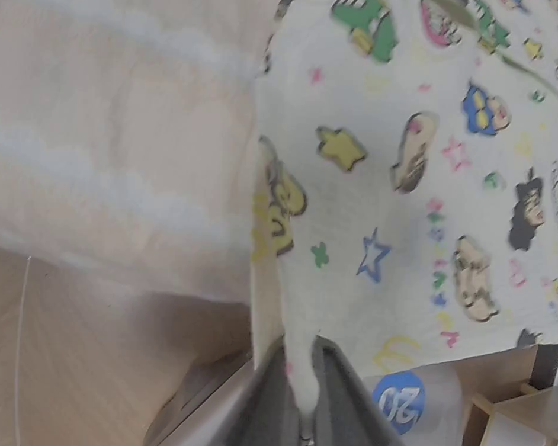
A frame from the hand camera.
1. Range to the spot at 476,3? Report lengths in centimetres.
Approximately 18.0 centimetres.
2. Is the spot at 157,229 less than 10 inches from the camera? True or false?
true
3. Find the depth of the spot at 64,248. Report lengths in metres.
Somewhere near 0.152 metres.
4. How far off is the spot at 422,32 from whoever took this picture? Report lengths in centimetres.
It's 15.3 centimetres away.
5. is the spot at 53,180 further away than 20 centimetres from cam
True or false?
false
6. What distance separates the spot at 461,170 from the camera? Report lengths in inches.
About 6.6 inches from the camera.
